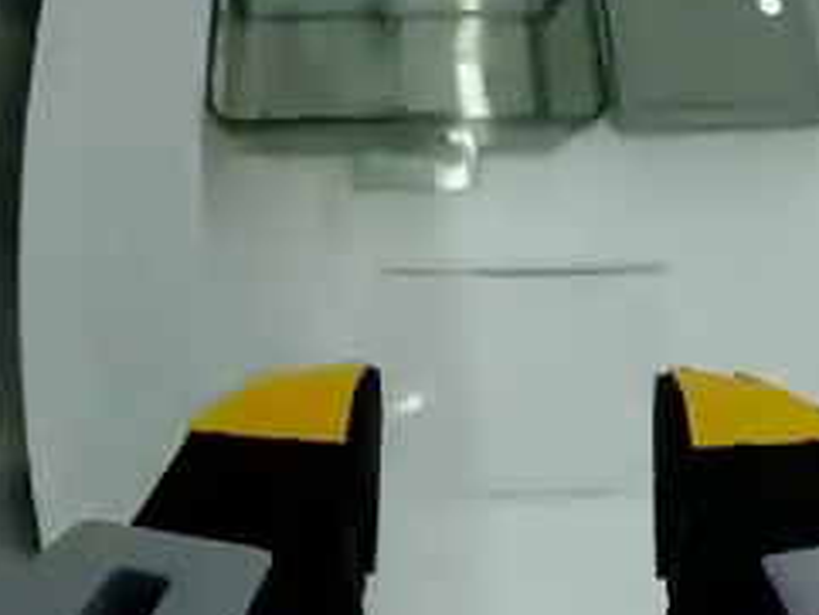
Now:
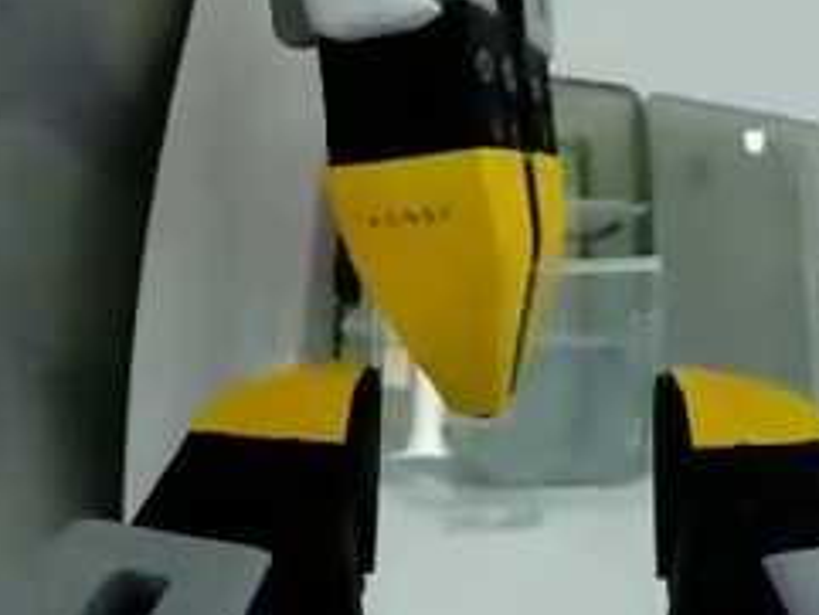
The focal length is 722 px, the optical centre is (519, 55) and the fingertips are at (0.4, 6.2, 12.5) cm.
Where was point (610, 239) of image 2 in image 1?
out of view
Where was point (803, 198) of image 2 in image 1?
out of view
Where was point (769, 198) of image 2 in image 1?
out of view
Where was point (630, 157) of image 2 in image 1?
out of view
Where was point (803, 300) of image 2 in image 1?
out of view
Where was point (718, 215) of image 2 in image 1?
out of view
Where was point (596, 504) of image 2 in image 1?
[565, 157]
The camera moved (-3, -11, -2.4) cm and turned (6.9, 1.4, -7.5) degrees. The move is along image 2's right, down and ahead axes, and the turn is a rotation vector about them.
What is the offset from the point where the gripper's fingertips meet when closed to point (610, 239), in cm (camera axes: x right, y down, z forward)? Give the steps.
In image 1: out of view, so can't triangulate
Estimated depth ~ 29.4 cm
Right of the camera ~ 3.8 cm
Down from the camera ~ 7.7 cm
From the fingertips = (right, down, depth) - fingertips = (3.8, 7.7, 29.4) - (0.4, 6.2, 12.5) = (3.4, 1.5, 16.9) cm
Would the fingertips close on that exact spot? no
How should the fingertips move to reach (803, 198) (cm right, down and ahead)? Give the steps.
In image 1: out of view, so can't triangulate
Estimated depth ~ 32.8 cm
Right of the camera ~ 13.8 cm
Down from the camera ~ 7.0 cm
From the fingertips = (right, down, depth) - fingertips = (13.8, 7.0, 32.8) - (0.4, 6.2, 12.5) = (13.4, 0.8, 20.3) cm
Would the fingertips close on that exact spot? no
